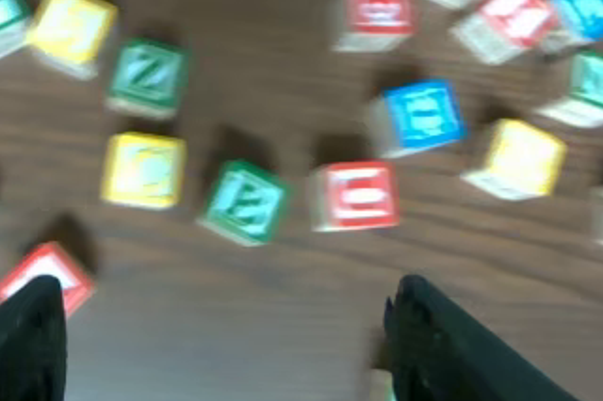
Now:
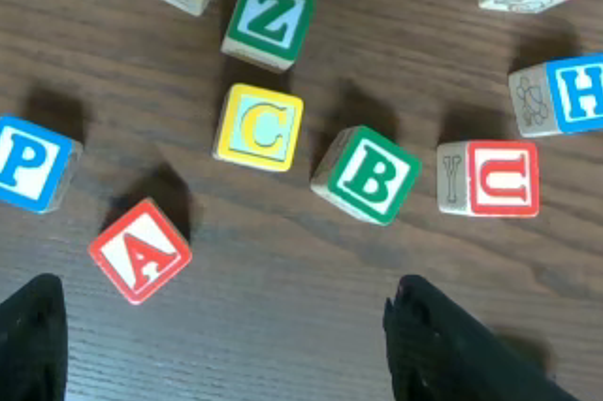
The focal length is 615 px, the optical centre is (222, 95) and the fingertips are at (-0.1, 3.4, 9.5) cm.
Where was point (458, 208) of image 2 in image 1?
[326, 224]
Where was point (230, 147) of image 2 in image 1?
[120, 190]
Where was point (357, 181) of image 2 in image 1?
[233, 209]
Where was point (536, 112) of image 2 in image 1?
[388, 135]
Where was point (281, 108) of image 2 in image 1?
[163, 151]
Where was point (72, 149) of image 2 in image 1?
out of view
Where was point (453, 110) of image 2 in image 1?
[322, 140]
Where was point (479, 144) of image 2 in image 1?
[337, 166]
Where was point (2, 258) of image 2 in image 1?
out of view
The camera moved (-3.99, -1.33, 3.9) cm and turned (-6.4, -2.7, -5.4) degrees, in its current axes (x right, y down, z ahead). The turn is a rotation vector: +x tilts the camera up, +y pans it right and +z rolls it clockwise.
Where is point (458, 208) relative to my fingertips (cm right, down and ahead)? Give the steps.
Same point in image 1: (326, 224)
Lens distortion: small
With the camera's turn undone = (326, 224) rotated by (6.4, 2.7, 5.4) degrees = (345, 165)
Shift in x = 345 - 458 = -113 px
Pixels from centre = 345 - 222 = 123 px
Depth = (focal length × move right - pixels from centre × move ahead) / shift = (615 × (-3.99) - 123 × 3.9) / (-113) = (-2453.85 - 479.7) / (-113) = -2933.55 / (-113) = 26.0 cm
Right of the camera = (x - centre x) × depth / focal length = (458 - 222) × 26.0 / 615 = 10.0 cm
Down from the camera = (y - centre y) × depth / focal length = (208 - 95) × 26.0 / 615 = 4.8 cm
From the fingertips = (right, down, depth) - fingertips = (10.0, 4.8, 26.0) - (-0.1, 3.4, 9.5) = (10.1, 1.4, 16.5) cm
Is that point where the fingertips would close? no
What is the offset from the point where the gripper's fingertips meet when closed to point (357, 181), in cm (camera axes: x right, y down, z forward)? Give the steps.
Same point in image 1: (233, 209)
Lens distortion: small
With the camera's turn undone = (233, 209) rotated by (6.4, 2.7, 5.4) degrees = (254, 141)
Shift in x = 254 - 357 = -103 px
Pixels from centre = 254 - 222 = 32 px
Depth = (focal length × move right - pixels from centre × move ahead) / shift = (615 × (-3.99) - 32 × 3.9) / (-103) = (-2453.85 - 124.8) / (-103) = -2578.65 / (-103) = 25.0 cm
Right of the camera = (x - centre x) × depth / focal length = (357 - 222) × 25.0 / 615 = 5.5 cm
Down from the camera = (y - centre y) × depth / focal length = (181 - 95) × 25.0 / 615 = 3.5 cm
From the fingertips = (right, down, depth) - fingertips = (5.5, 3.5, 25.0) - (-0.1, 3.4, 9.5) = (5.6, 0.1, 15.5) cm
Is that point where the fingertips would close? no
